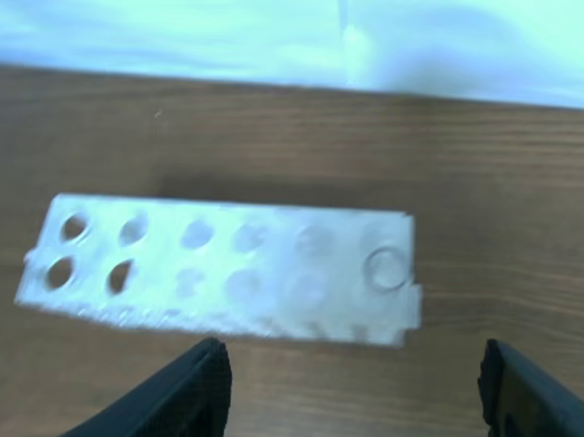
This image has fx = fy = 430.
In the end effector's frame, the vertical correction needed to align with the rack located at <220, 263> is 3.0cm down.
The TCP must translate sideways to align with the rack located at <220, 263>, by 6.3cm to the left.
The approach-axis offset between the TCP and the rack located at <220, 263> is 9.2cm.
